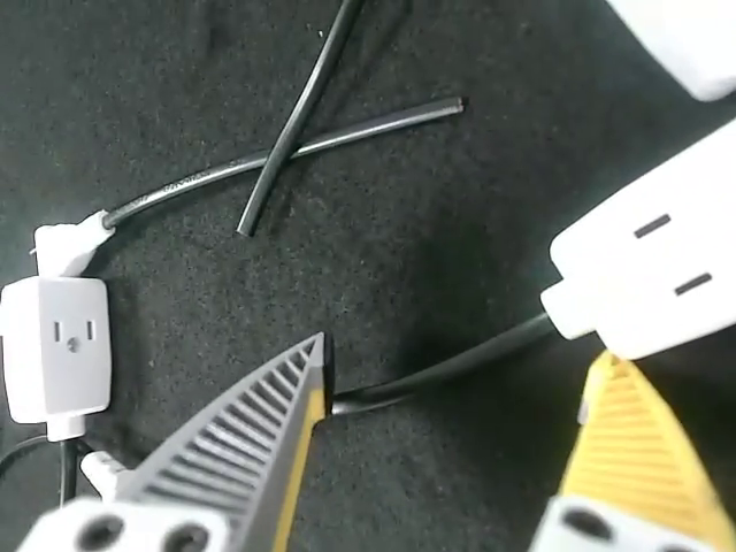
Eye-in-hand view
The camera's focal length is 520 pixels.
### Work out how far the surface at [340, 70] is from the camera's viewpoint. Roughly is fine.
15 centimeters

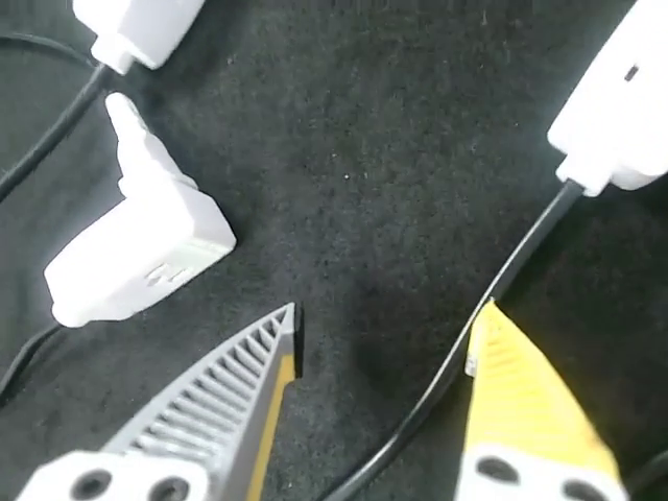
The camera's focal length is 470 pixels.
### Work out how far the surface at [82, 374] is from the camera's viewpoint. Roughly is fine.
17 centimeters

